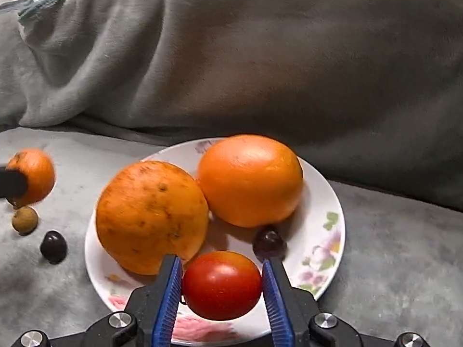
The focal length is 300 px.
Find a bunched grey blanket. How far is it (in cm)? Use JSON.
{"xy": [289, 54], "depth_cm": 20.1}
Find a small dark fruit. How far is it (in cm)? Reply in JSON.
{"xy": [269, 243], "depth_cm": 19.3}
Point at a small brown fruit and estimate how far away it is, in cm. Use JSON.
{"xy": [25, 221], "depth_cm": 23.2}
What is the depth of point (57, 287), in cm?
19.8
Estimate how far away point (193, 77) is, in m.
0.24
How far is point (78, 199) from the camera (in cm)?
26.9
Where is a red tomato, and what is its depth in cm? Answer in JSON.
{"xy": [222, 291], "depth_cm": 11.1}
